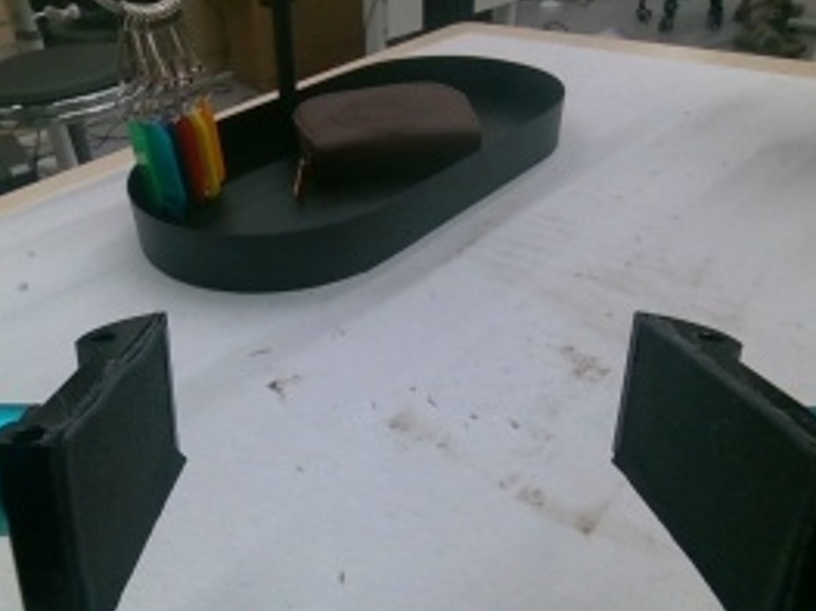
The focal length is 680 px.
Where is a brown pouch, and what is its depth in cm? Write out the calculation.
Position in the image: (386, 128)
Opposite edges: (297, 141), (480, 122)
Span in pixels = sqrt((480 - 297)**2 + (141 - 122)**2) = 184 px
Actual span ~ 10.6 cm
Distance from the camera = focal length * actual span / span in pixels = 680 * 10.6 / 184 = 39.2 cm
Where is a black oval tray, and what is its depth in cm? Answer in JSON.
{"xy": [457, 169], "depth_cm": 34.0}
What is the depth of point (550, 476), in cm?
21.3
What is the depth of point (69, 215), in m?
0.389
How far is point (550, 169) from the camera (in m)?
0.398
